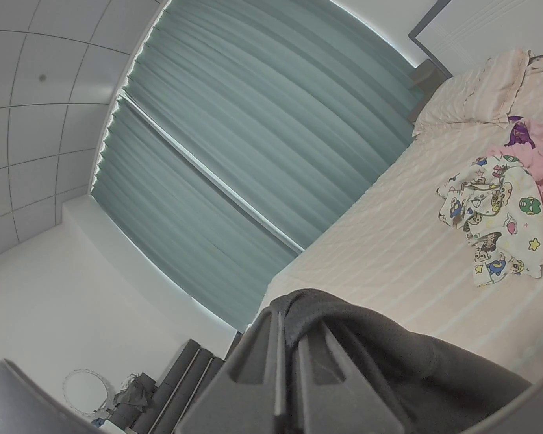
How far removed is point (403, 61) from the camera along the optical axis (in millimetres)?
1109

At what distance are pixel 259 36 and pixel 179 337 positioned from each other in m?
3.174

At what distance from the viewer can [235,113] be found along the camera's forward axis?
1.574 m

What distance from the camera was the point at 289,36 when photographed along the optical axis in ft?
4.077

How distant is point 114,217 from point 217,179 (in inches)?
71.53

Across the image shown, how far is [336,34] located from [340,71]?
0.325 m

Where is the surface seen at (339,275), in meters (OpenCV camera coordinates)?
(0.294, 0.260, 0.856)

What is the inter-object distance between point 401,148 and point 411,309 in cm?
139.8

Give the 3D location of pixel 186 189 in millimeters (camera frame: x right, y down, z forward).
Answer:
(-852, -266, 1960)

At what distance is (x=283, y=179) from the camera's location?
66.64 inches

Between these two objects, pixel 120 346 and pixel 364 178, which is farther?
pixel 120 346

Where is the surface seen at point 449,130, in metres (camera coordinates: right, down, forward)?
(0.815, -0.381, 0.684)

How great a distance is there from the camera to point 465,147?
54.4cm

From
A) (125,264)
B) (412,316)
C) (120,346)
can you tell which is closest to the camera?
(412,316)

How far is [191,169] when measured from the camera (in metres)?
1.864

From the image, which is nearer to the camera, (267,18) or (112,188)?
(267,18)

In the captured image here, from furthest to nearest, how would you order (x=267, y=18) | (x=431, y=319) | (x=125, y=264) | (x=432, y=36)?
(x=125, y=264) > (x=267, y=18) > (x=432, y=36) > (x=431, y=319)

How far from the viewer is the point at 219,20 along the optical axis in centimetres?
128.0

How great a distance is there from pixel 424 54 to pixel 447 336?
1.573m

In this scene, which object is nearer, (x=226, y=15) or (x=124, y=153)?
(x=226, y=15)

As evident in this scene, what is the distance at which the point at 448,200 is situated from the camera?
444 millimetres

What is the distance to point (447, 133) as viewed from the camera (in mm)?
694

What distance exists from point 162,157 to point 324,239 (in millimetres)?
1746
